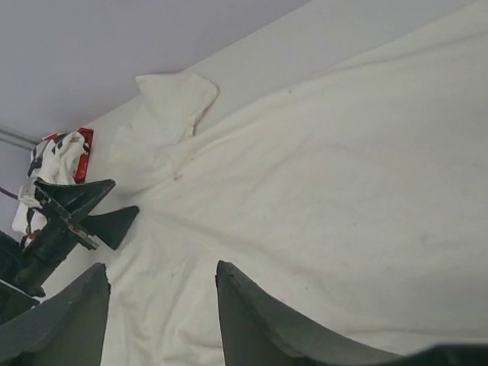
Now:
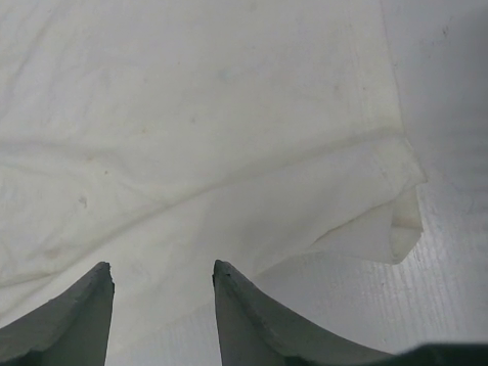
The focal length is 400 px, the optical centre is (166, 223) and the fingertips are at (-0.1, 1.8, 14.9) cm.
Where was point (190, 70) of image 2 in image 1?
[395, 227]
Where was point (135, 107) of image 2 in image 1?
[341, 244]
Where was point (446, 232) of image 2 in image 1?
out of view
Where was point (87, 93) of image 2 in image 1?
[303, 221]
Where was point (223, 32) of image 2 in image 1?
[432, 205]
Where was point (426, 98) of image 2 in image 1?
out of view
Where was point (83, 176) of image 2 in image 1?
[287, 285]
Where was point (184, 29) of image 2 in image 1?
[397, 193]
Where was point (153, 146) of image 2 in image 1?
[350, 279]
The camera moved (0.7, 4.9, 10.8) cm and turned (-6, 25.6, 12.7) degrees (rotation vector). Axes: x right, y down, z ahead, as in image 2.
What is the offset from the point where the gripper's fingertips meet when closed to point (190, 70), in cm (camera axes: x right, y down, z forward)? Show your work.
Match in image 1: (395, 227)
Lens distortion: small
Without the rotation = (395, 227) rotated by (6, -25.6, -12.7) degrees = (189, 161)
Shift in y = 161 - 70 = 91 px
Pixels from centre = 161 - 223 = -62 px
Depth = (focal length * move down - pixels from centre * move ahead) / shift = (400 * 4.9 - (-62) * 10.8) / 91 = (1960 - (-669.6)) / 91 = 2629.6 / 91 = 28.9 cm
Right of the camera = (x - centre x) * depth / focal length = (190 - 166) * 28.9 / 400 = 1.7 cm
Down from the camera = (y - centre y) * depth / focal length = (70 - 223) * 28.9 / 400 = -11.1 cm
From the fingertips = (right, down, depth) - fingertips = (1.7, -11.1, 28.9) - (-0.1, 1.8, 14.9) = (1.8, -12.9, 14.0) cm
Between the fingers? no
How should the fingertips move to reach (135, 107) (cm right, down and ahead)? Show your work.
Match in image 1: (341, 244)
Lens distortion: small
Without the rotation = (341, 244) rotated by (6, -25.6, -12.7) degrees = (149, 185)
Shift in y = 185 - 107 = 78 px
Pixels from centre = 185 - 223 = -38 px
Depth = (focal length * move down - pixels from centre * move ahead) / shift = (400 * 4.9 - (-38) * 10.8) / 78 = (1960 - (-410.4)) / 78 = 2370.4 / 78 = 30.4 cm
Right of the camera = (x - centre x) * depth / focal length = (135 - 166) * 30.4 / 400 = -2.4 cm
Down from the camera = (y - centre y) * depth / focal length = (107 - 223) * 30.4 / 400 = -8.8 cm
From the fingertips = (right, down, depth) - fingertips = (-2.4, -8.8, 30.4) - (-0.1, 1.8, 14.9) = (-2.3, -10.6, 15.5) cm
Between the fingers? no
